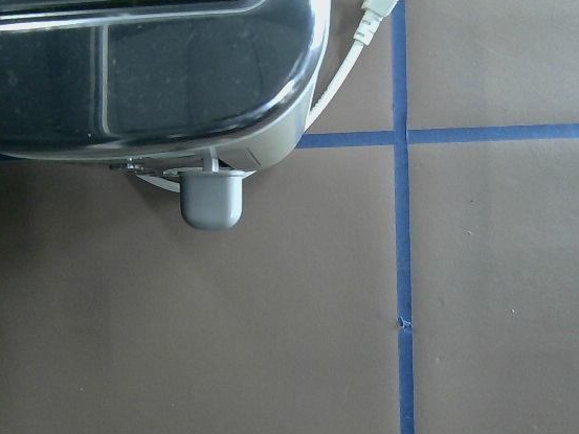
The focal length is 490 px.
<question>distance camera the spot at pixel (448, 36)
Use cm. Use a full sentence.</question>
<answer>The spot at pixel (448, 36) lies at roughly 34.5 cm from the camera.</answer>
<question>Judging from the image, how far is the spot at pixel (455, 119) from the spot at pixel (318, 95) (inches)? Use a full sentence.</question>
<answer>The spot at pixel (455, 119) and the spot at pixel (318, 95) sit about 3.9 in from each other.</answer>
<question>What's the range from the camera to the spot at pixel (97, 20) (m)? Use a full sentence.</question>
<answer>Measured from the camera, the spot at pixel (97, 20) is 0.163 m away.</answer>
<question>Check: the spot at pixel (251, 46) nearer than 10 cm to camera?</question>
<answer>No.</answer>
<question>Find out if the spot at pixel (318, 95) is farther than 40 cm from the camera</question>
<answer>No.</answer>
